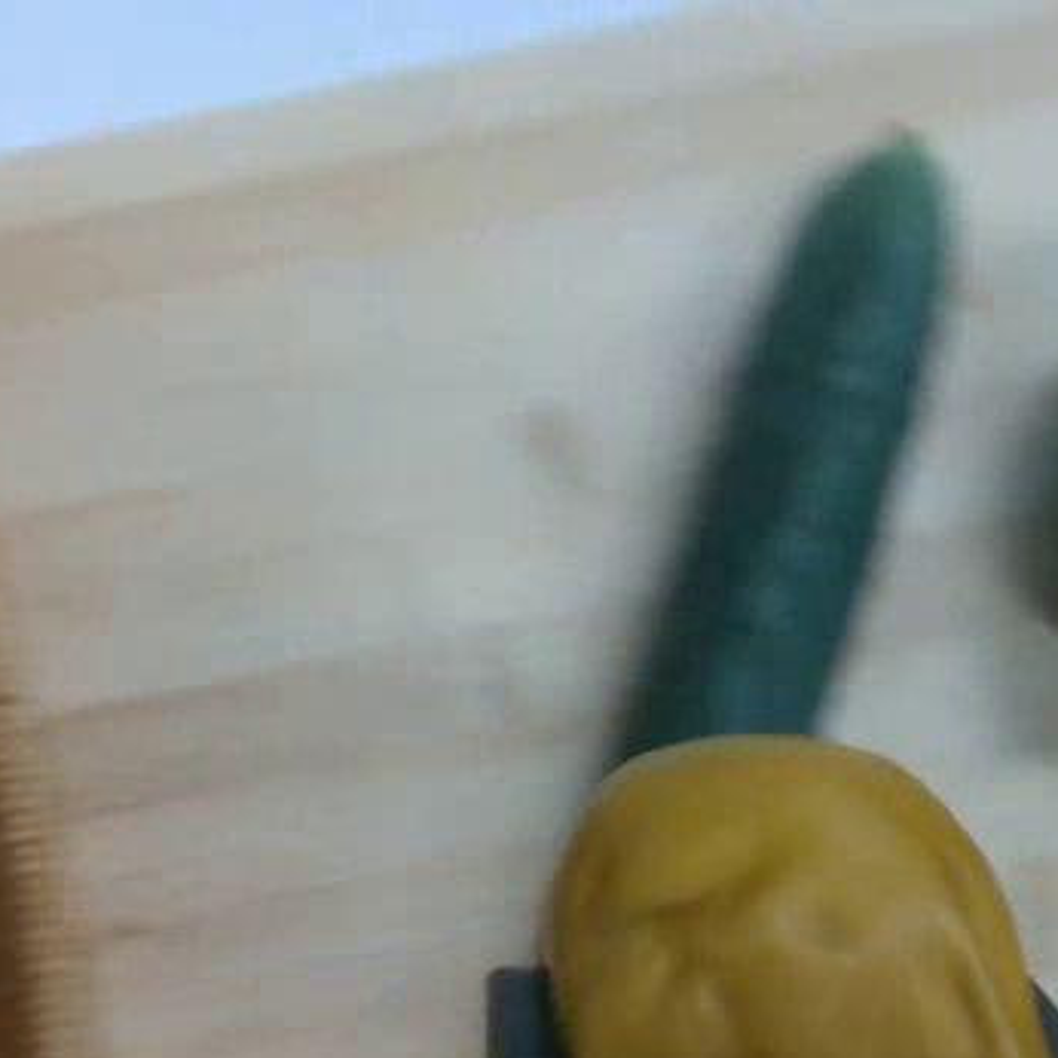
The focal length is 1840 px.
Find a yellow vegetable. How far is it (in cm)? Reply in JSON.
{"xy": [799, 1016], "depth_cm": 14.2}
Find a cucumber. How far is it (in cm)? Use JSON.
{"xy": [772, 567], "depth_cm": 35.0}
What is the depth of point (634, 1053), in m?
0.145
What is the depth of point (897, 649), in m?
0.382
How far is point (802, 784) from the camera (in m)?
0.162
